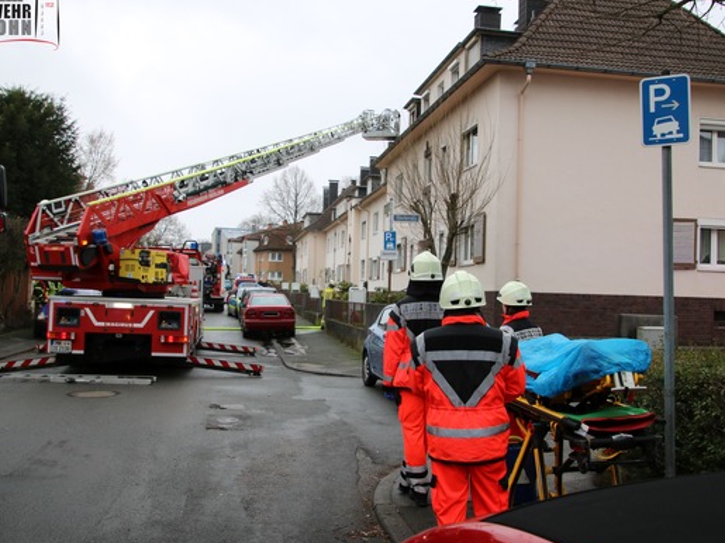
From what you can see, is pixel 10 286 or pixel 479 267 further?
pixel 10 286

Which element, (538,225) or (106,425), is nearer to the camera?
(106,425)

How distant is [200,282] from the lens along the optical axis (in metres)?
17.7

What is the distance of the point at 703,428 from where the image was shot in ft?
15.1

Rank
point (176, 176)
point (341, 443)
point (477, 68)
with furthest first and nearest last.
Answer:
point (477, 68) → point (176, 176) → point (341, 443)

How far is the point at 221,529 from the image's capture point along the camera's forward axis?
489cm

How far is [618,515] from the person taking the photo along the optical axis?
6.69 feet

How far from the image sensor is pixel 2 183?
5660mm

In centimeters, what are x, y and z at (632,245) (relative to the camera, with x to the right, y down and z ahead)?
(680, -66, 1768)

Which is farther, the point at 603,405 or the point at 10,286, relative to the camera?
the point at 10,286

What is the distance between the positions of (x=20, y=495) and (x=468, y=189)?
12.9 m

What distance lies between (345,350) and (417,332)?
14.3 m

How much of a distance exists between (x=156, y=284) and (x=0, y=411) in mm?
4754

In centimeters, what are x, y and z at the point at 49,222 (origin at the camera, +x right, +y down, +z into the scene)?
(-570, -89, 1261)

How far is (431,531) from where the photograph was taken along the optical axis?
2354 millimetres

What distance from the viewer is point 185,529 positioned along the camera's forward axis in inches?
191

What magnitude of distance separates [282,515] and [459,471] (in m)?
1.96

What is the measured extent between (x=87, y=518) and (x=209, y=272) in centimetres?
2877

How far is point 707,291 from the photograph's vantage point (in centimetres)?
1785

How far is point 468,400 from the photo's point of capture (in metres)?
3.80

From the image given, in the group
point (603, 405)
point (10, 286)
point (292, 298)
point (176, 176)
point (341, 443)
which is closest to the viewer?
point (603, 405)

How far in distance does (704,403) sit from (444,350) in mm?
1955

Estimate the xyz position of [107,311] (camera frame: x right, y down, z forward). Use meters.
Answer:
(-4.51, 0.71, 12.26)
